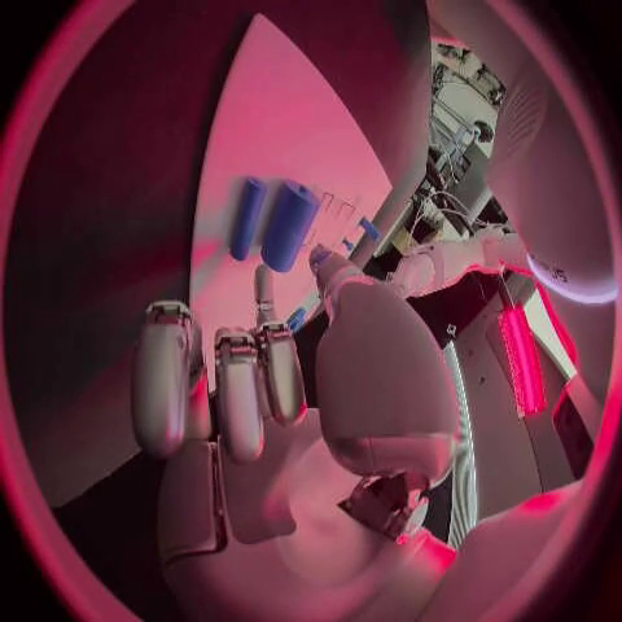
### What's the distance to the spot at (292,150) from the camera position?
11.1 cm.

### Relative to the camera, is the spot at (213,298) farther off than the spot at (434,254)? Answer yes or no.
No.

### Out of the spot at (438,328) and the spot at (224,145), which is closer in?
The spot at (224,145).

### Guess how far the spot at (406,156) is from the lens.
27.3 cm.

